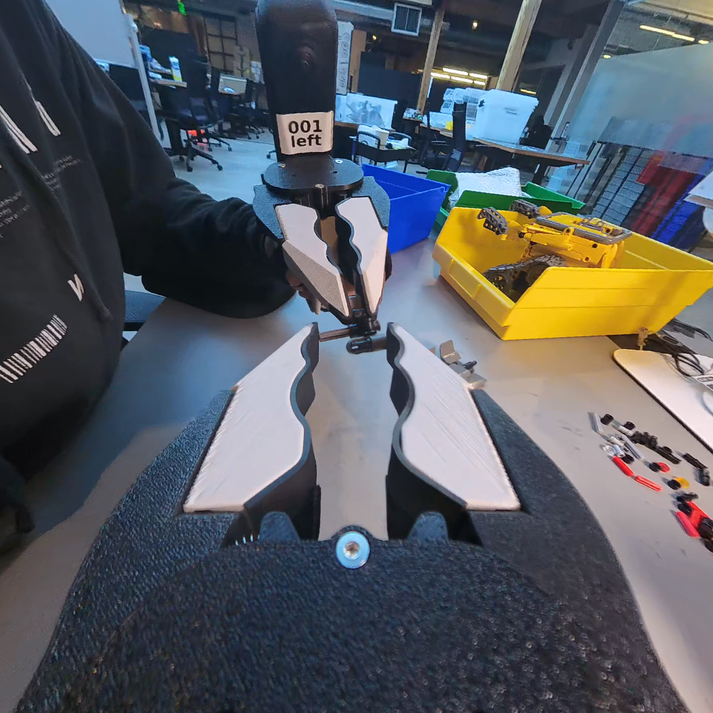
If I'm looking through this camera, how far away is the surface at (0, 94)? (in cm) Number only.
17.4
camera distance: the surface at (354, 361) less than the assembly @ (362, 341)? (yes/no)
no
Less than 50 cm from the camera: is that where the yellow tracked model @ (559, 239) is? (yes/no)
yes
